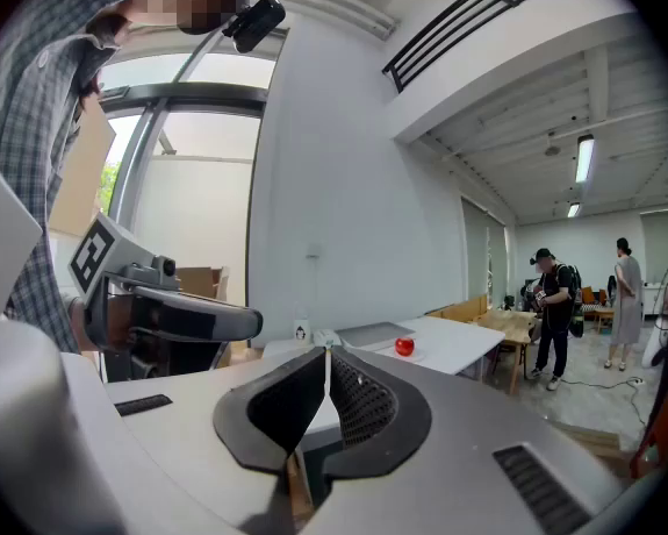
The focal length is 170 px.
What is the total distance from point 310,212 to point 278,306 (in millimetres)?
609

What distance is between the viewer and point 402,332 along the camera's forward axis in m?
0.942

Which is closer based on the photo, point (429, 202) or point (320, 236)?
point (320, 236)

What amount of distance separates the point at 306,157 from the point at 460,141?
6.512 feet

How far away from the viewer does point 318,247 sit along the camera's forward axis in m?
1.069

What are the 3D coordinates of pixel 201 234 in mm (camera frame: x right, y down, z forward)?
(-934, -230, 1042)

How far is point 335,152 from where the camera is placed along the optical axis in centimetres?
115.0

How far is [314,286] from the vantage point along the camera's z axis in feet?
3.515

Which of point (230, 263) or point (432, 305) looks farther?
point (432, 305)

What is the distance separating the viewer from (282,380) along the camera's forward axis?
0.216ft

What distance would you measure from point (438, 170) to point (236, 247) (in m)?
2.326

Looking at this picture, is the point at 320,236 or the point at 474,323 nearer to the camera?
the point at 320,236

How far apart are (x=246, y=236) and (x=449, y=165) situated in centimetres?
249.0

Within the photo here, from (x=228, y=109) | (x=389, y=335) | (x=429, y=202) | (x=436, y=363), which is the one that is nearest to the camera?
(x=436, y=363)

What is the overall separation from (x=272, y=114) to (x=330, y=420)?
1.599 m

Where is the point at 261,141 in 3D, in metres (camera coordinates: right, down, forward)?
(-0.452, -0.801, 0.914)

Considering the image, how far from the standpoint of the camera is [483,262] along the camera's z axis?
2.832 m

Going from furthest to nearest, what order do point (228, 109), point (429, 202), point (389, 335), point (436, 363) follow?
point (429, 202), point (228, 109), point (389, 335), point (436, 363)

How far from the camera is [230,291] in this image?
110.7 centimetres

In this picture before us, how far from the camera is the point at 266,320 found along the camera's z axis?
940 mm

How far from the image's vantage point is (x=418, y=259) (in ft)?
4.995

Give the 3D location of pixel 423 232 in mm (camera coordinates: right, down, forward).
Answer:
(860, -336, 1572)

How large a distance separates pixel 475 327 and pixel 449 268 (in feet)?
3.379
